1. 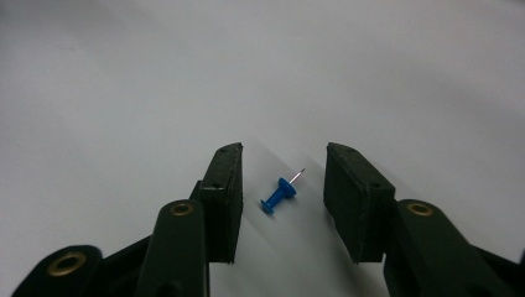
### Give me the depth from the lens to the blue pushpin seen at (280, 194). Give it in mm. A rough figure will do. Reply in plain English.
It's roughly 107 mm from the lens.

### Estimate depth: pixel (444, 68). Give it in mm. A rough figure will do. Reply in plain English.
137 mm, roughly.

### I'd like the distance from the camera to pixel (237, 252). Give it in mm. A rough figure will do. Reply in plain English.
Its depth is about 100 mm.

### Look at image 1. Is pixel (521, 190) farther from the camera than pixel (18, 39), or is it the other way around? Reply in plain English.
Pixel (18, 39), I'd say.

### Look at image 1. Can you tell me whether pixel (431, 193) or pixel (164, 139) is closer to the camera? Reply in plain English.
That would be pixel (431, 193).

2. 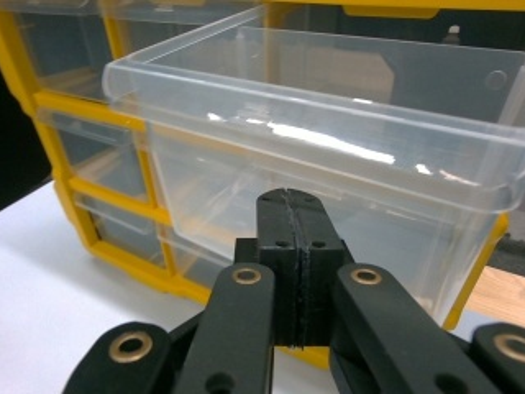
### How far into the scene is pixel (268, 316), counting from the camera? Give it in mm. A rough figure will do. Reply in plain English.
62 mm or so.

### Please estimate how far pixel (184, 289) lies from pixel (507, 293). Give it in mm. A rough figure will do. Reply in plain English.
My estimate is 364 mm.

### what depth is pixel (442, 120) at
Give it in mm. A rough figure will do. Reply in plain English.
Roughly 71 mm.

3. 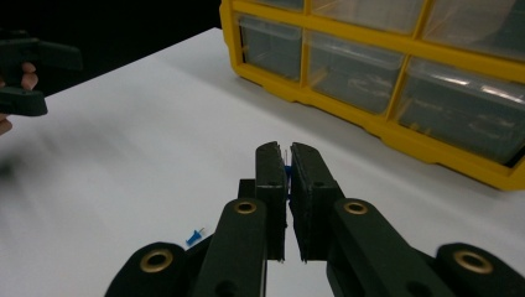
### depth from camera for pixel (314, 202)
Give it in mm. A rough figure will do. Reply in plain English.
Estimated at 79 mm.

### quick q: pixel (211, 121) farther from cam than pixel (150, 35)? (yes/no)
No

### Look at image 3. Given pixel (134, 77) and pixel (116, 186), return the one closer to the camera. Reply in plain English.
Pixel (116, 186).

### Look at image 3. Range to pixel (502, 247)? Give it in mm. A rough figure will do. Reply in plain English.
About 222 mm from the camera.

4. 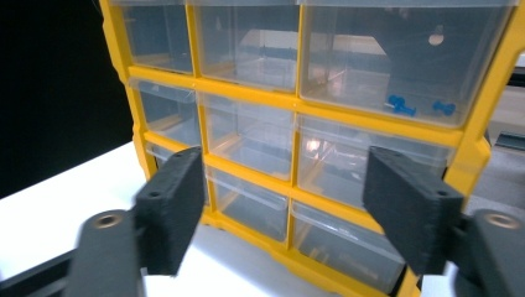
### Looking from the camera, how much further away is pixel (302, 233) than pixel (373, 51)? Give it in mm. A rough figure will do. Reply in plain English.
117 mm behind.

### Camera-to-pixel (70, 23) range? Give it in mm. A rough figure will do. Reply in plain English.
Close to 1151 mm.

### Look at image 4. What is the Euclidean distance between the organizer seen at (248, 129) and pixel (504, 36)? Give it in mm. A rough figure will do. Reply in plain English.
Best guess: 203 mm.

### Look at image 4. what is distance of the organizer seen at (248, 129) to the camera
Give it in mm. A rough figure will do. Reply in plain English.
That's 281 mm.

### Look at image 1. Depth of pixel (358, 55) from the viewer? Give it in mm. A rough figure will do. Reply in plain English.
About 145 mm.

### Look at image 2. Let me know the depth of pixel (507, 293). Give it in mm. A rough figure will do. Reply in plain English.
That's 409 mm.

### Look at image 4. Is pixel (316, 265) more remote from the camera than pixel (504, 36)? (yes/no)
Yes

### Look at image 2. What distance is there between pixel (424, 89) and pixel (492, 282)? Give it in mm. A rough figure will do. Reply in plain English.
379 mm

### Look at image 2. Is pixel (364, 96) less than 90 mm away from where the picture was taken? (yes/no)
No

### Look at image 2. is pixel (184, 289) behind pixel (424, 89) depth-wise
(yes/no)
Yes

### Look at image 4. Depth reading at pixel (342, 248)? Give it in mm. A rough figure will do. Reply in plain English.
Roughly 274 mm.

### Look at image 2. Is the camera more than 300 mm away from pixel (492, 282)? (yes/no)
Yes

